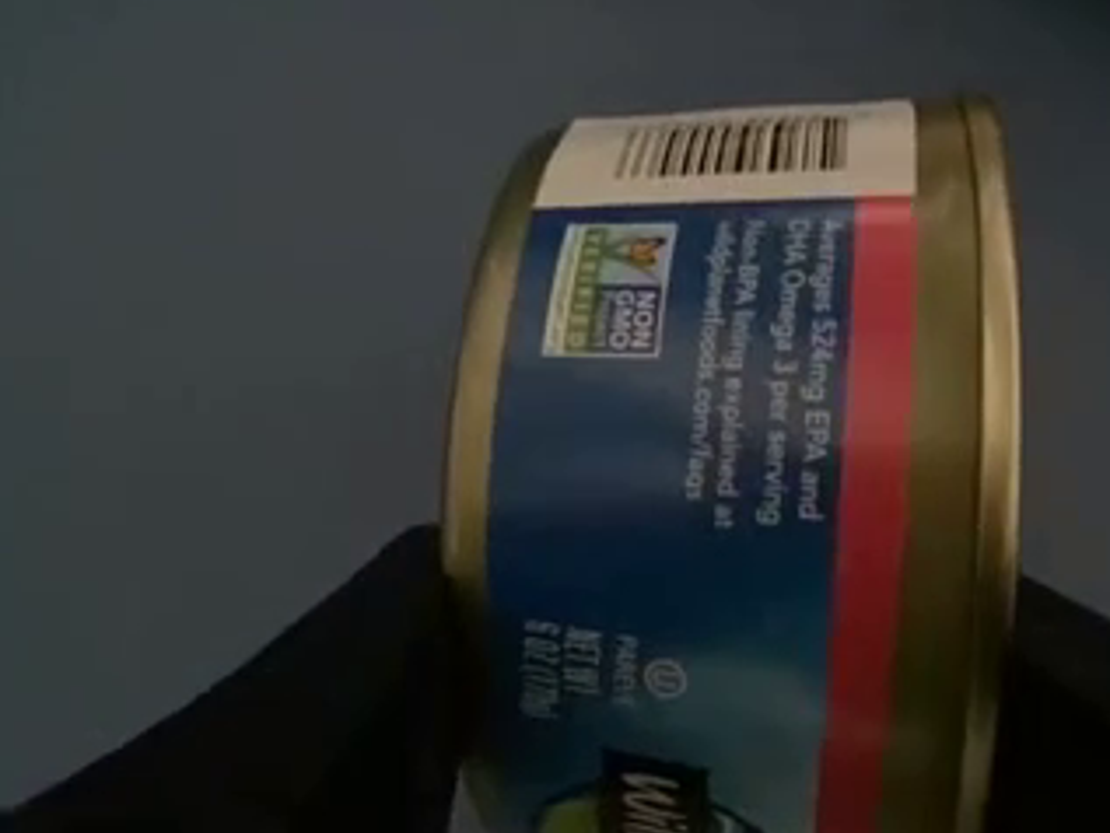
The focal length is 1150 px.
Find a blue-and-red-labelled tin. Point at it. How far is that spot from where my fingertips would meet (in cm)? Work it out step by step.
Where the fingertips would meet: pixel (693, 571), depth ≈ 10.9 cm
Blue-and-red-labelled tin: pixel (733, 498), depth ≈ 8.2 cm
Forward = object depth − fingertip depth = 8.2 − 10.9 = -2.7 cm
Right of the fingertips ≈ 0.0 cm
Down from the fingertips ≈ -1.0 cm
Distance = √(forward² + right² + down²) = √((-2.7)² + 0.0² + (-1.0)²) = 2.9 cm
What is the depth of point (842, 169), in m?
0.09
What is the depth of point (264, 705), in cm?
7.0
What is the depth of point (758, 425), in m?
0.08
